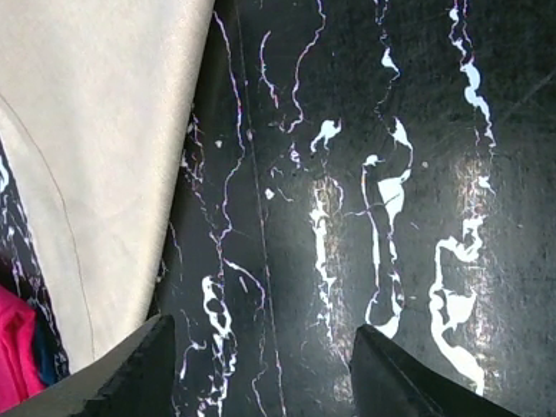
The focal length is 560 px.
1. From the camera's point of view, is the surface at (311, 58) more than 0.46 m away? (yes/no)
No
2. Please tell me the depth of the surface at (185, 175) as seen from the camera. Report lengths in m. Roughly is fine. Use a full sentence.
The surface at (185, 175) appears at a camera distance of 0.38 m.
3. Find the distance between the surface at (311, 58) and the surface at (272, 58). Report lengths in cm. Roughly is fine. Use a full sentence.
The surface at (311, 58) and the surface at (272, 58) are 3 cm apart.
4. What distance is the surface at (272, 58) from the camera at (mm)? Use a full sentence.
In camera coordinates, the surface at (272, 58) has a depth of 311 mm.
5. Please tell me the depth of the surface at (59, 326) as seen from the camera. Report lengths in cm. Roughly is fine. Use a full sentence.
The distance between the lens and the surface at (59, 326) is 53 cm.
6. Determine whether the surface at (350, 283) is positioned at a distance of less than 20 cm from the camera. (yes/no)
No
